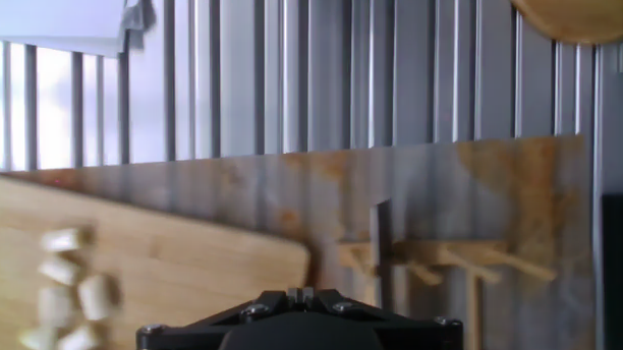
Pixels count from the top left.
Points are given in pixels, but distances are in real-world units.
1. The spot at (468, 182) and the spot at (108, 79): distance? Tell me briefly.
The distance is about 0.341m.
2. At what distance from the camera does the spot at (108, 79) appear? Tell me briefly.
Roughly 0.408m from the viewpoint.
3. I want to know how far the spot at (224, 275) is from the camera. Tell me briefly.
Roughly 0.402m.
4. Tell me the distance between the camera and the spot at (104, 75). Tell me briefly.
Its depth is about 0.407m.
5. At what distance from the camera does the spot at (197, 236) appear? Tell me briefly.
Around 0.399m.
